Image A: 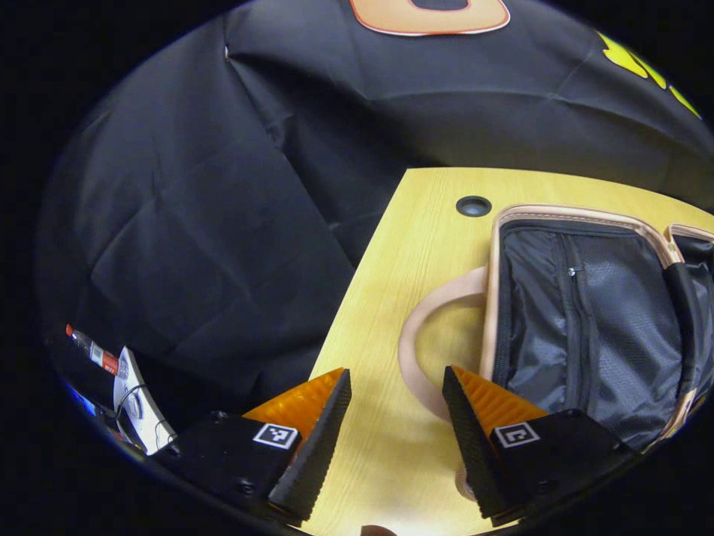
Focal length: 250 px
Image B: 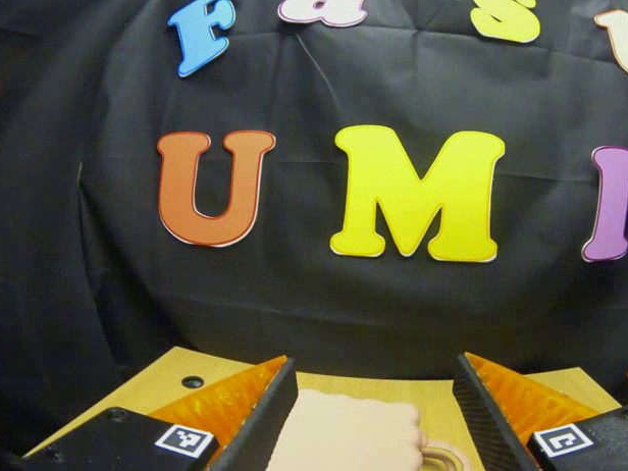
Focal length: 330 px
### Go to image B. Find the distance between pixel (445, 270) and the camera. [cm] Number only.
63.5

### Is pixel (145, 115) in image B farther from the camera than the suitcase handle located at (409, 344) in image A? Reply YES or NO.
YES.

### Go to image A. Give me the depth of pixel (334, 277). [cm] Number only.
54.3

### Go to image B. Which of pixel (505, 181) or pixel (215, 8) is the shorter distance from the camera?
pixel (505, 181)

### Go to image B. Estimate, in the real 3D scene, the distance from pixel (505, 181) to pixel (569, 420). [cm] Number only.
64.1

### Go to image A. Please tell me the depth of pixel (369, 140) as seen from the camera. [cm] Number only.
38.3

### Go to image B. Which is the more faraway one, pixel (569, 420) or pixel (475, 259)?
pixel (475, 259)

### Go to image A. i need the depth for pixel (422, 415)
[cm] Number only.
15.4

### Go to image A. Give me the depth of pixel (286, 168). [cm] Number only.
40.9

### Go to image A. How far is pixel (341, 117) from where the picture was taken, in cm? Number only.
35.1

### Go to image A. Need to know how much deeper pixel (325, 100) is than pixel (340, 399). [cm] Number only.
21.2

